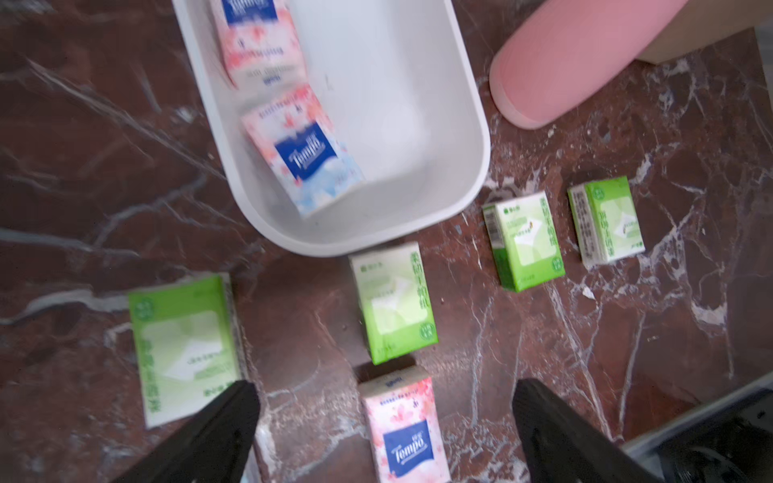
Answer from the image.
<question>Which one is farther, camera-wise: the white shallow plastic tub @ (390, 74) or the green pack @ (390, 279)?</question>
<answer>The white shallow plastic tub.</answer>
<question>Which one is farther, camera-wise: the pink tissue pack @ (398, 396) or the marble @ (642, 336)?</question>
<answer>The marble.</answer>
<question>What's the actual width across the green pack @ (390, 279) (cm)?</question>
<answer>5.1 cm.</answer>
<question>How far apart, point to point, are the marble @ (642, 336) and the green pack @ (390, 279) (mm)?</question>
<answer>304 mm.</answer>
